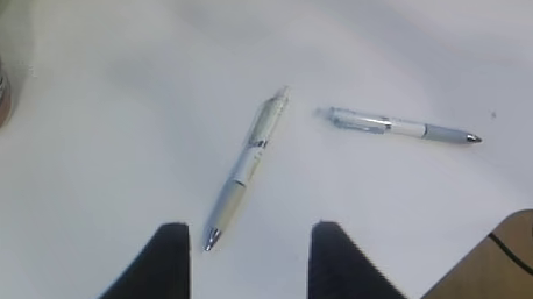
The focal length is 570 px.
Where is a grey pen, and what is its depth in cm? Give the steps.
Position in the image: (271, 109)
Opposite edges: (205, 250), (282, 88)
Span in the image = √((282 - 205)² + (250 - 88)²) = 179 px
Actual span ≈ 14.8 cm
Depth = focal length · actual span / span in the image = 570 · 14.8 / 179 = 47.1 cm
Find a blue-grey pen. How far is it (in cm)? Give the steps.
Position in the image: (341, 118)
Opposite edges: (327, 115), (480, 142)
Span in the image = √((480 - 327)² + (142 - 115)²) = 155 px
Actual span ≈ 13.9 cm
Depth = focal length · actual span / span in the image = 570 · 13.9 / 155 = 51.1 cm
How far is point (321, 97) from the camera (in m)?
0.486
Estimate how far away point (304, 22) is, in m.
0.509
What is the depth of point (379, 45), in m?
0.518
